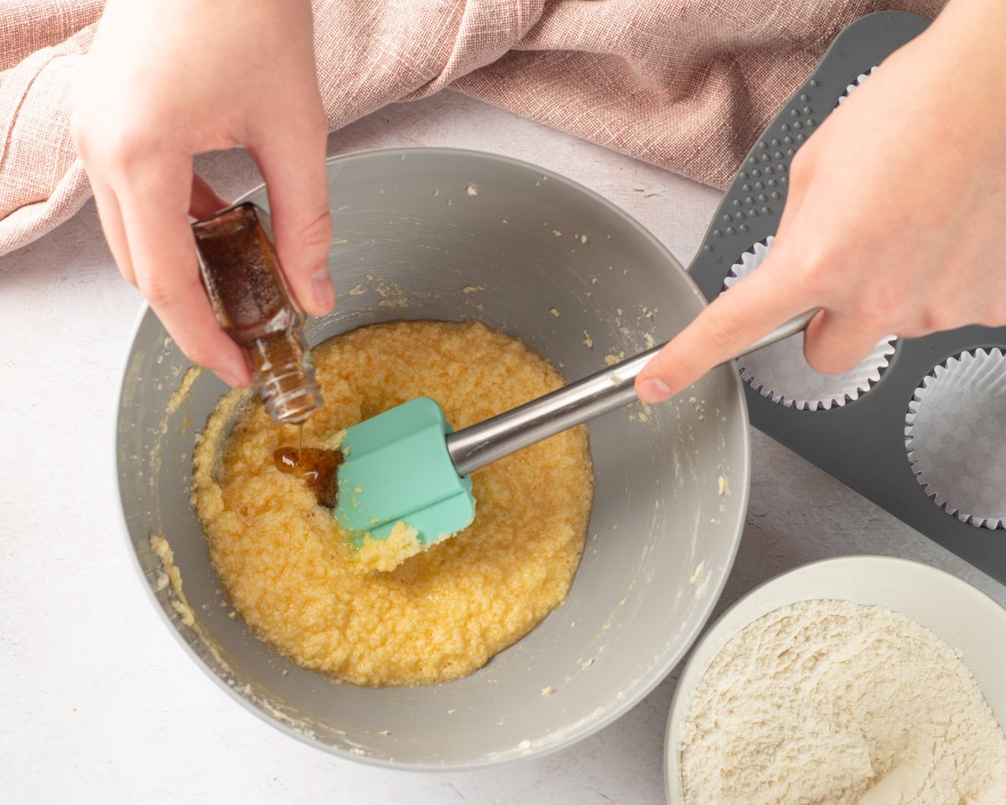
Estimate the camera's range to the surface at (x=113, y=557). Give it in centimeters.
That's 49.4 cm.

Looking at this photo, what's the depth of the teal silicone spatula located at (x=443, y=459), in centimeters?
I'd estimate 44.8 cm.

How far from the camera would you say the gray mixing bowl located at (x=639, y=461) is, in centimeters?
About 47.4 cm.

